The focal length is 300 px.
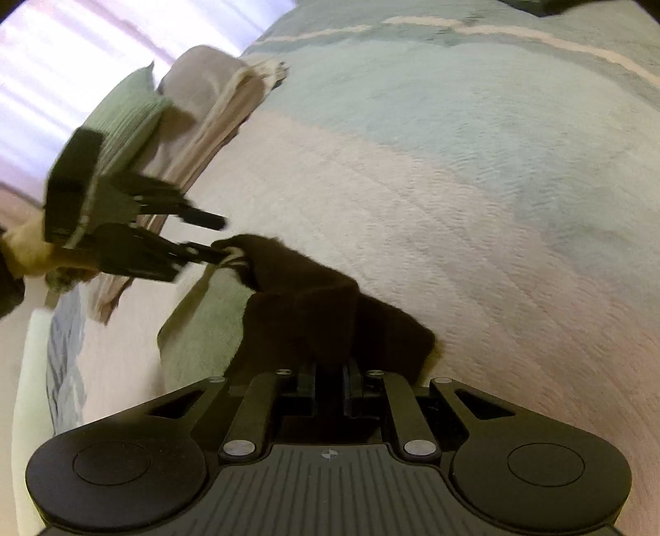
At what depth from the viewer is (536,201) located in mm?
193

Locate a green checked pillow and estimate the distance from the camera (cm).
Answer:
(124, 120), 47.9 cm

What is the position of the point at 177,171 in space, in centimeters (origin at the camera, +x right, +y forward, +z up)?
(-30.9, 56.5, 24.3)

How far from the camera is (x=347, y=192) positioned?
0.311 metres

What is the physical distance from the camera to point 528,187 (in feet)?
0.656

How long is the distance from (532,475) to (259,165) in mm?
485

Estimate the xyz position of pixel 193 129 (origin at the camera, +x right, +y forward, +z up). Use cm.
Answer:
(-27.9, 55.3, 33.3)

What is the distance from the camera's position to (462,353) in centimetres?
19.2

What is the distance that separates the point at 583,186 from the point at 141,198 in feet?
1.365

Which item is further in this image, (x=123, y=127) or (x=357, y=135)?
(x=123, y=127)

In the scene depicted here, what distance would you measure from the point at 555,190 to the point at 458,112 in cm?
14.1

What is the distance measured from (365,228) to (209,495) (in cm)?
26.0

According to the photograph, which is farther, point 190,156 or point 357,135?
point 190,156

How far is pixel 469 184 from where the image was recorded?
23.3cm

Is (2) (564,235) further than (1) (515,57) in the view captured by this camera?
No

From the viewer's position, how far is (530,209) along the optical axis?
0.637 feet

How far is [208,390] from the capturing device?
0.083m

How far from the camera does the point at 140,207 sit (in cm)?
28.3
